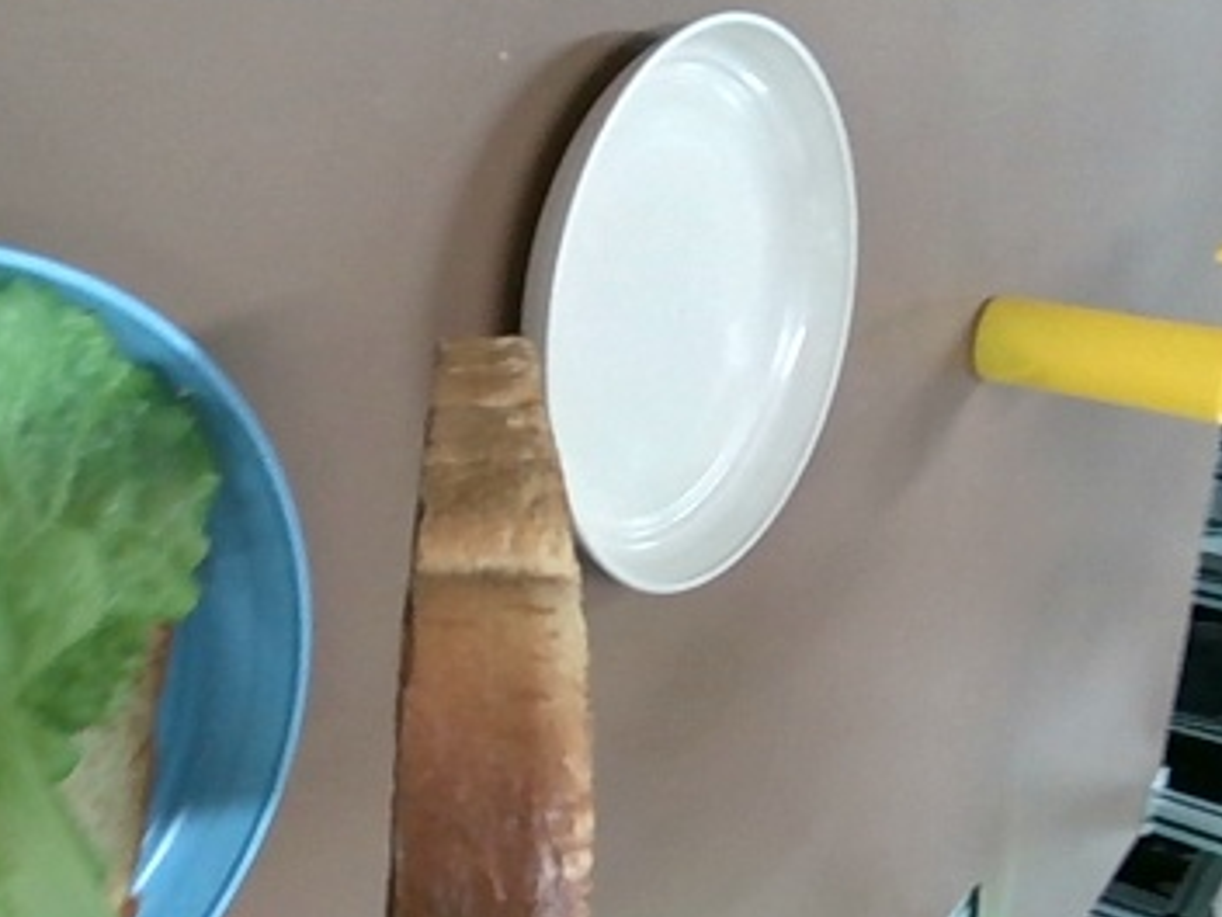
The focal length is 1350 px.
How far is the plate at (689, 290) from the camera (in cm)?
47.3
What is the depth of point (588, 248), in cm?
43.2
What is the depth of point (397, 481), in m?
0.398
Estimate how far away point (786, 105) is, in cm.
48.2
